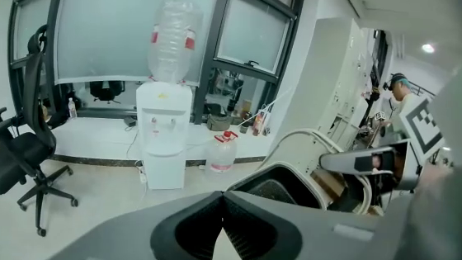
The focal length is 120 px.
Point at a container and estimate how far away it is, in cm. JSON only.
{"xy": [223, 147], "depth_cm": 104.8}
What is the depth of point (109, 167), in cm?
96.9
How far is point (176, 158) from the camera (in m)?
0.84
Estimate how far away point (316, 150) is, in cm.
121.4
